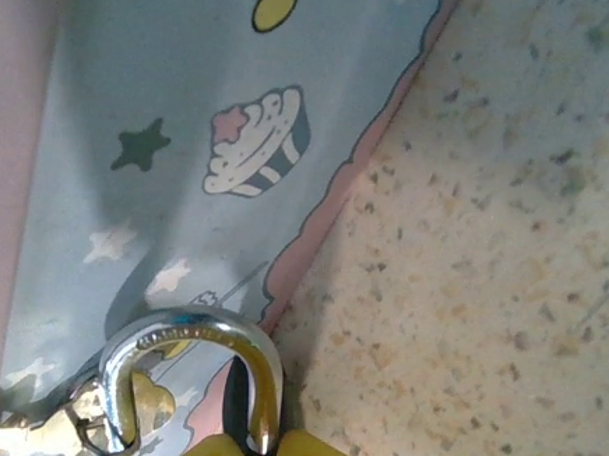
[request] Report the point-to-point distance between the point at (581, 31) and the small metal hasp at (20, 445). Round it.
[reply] About 11 cm.
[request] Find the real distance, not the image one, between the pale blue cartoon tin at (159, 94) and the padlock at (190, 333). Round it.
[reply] About 5 cm.
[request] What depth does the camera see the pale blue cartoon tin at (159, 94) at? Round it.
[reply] About 7 cm.
